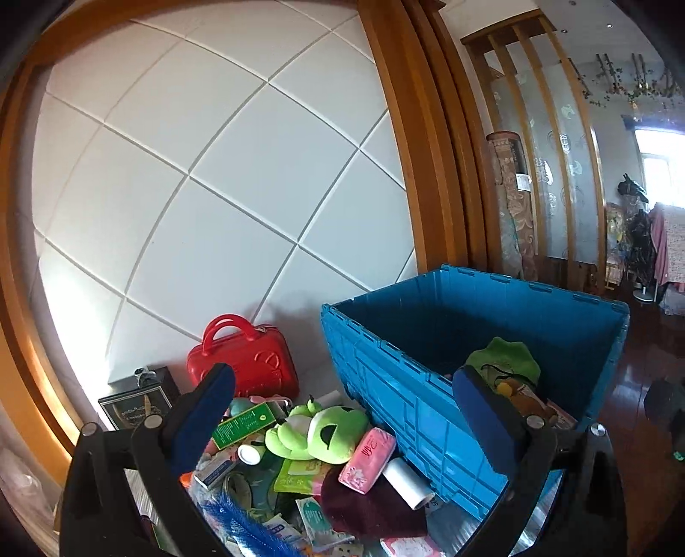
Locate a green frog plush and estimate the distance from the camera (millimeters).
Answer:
(321,433), 404 millimeters

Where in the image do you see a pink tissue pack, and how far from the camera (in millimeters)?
[368,461], 362 millimeters

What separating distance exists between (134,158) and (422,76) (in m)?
1.057

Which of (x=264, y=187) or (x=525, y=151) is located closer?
(x=264, y=187)

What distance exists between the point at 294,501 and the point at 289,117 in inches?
40.84

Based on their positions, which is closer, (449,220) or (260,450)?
(260,450)

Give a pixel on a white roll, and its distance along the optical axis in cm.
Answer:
(407, 482), 33.6 cm

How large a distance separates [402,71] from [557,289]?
0.930m

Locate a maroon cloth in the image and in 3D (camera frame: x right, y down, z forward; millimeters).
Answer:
(368, 506), at (45, 353, 321)

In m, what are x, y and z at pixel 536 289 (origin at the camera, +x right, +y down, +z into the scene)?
(0.428, 0.000, 0.460)

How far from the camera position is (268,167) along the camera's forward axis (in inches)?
29.02

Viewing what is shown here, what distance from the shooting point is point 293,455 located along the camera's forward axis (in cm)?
44.7

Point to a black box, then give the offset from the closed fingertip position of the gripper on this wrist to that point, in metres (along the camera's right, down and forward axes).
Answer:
(137, 403), offset (-0.609, 0.305, 0.426)

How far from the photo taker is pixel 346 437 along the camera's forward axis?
15.72 inches

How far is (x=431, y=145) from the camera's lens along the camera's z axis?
0.839 meters

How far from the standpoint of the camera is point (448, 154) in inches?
33.12

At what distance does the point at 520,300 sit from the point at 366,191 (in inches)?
24.90

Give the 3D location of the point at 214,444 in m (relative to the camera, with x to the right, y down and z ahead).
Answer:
(-0.299, 0.363, 0.490)

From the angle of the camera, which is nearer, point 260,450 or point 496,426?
point 496,426

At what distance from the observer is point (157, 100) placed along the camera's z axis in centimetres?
51.4

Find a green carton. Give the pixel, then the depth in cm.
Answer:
(244, 422), 50.4 cm

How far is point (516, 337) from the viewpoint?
0.527 m

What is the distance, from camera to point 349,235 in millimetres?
900
